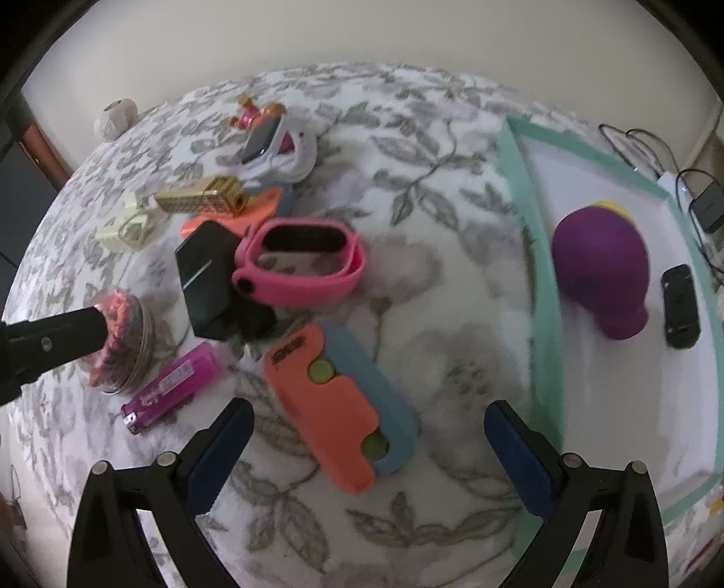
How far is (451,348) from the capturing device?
4.99 inches

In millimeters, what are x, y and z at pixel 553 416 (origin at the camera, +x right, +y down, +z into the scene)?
(75, 39, 89)

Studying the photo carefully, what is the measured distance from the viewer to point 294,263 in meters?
0.149

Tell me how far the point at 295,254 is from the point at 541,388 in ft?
0.475

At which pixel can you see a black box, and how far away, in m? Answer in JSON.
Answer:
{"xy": [211, 280], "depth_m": 0.103}

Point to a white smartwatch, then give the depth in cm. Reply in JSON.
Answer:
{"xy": [271, 139], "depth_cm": 13.5}

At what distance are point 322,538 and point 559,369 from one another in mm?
126

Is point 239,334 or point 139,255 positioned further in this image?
point 139,255

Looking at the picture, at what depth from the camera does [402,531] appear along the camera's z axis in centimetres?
9.7

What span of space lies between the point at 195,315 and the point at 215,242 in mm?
34

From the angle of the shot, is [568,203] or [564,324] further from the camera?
[568,203]

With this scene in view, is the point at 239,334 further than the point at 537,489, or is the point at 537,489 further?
the point at 239,334

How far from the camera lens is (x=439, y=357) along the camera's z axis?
0.125m

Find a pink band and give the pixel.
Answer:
[301, 261]

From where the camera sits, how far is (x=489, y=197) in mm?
160

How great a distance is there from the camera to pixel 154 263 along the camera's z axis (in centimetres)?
15.9

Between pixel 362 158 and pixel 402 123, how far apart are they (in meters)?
0.064

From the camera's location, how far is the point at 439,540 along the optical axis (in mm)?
94

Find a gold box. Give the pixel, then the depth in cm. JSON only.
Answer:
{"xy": [198, 196], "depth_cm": 12.7}

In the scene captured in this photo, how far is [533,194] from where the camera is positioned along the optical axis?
121mm

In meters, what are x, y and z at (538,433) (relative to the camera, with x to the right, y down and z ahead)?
(0.059, 0.039, 0.076)

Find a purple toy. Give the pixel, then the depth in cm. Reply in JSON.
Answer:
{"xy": [601, 266], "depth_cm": 9.1}

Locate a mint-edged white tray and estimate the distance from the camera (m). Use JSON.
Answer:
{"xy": [525, 212], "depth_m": 0.136}
